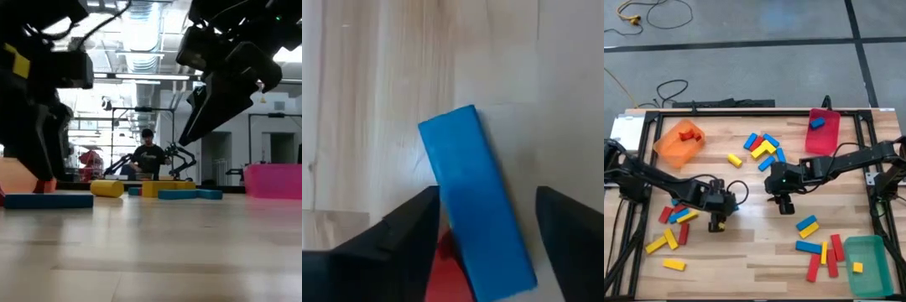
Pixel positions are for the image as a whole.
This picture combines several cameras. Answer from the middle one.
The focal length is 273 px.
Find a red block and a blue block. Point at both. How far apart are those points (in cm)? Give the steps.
Red block: pixel (444, 267), depth ≈ 12.9 cm
Blue block: pixel (475, 218), depth ≈ 12.2 cm
Offset in the image plane ≈ 2.9 cm
Depth offset = 12.9 - 12.2 = 0.7 cm
Total distance = sqrt(offset in the image plane^2 + depth offset^2) = sqrt(2.9^2 + 0.7^2) = 3.0 cm
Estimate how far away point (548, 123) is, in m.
0.139
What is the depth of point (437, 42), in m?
0.146
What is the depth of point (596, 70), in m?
0.138
